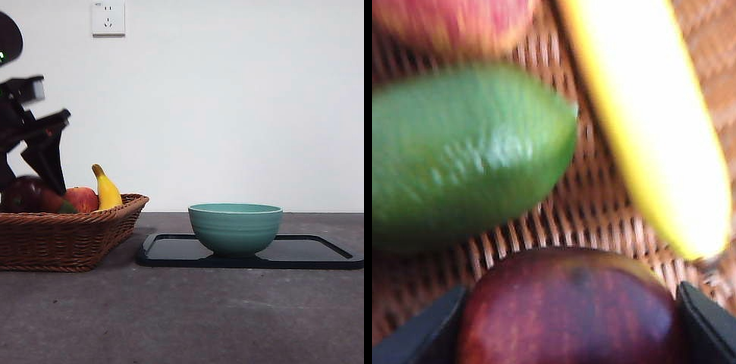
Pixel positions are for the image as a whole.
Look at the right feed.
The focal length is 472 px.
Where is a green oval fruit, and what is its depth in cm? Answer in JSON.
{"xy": [446, 153], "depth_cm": 13.6}
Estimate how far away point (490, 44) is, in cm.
16.3
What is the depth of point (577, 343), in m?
0.093
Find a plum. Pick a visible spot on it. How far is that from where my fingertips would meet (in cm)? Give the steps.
Where the fingertips would meet: pixel (577, 297), depth ~ 12.3 cm
Plum: pixel (572, 346), depth ~ 9.2 cm
Forward = object depth - fingertip depth = 9.2 - 12.3 = -3.1 cm
Right of the fingertips ~ -0.1 cm
Down from the fingertips ~ 0.2 cm
Total distance = sqrt(forward**2 + right**2 + down**2) = sqrt((-3.1)**2 + (-0.1)**2 + 0.2**2) = 3.1 cm
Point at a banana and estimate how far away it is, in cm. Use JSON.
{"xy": [645, 91], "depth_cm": 17.1}
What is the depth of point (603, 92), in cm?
17.7
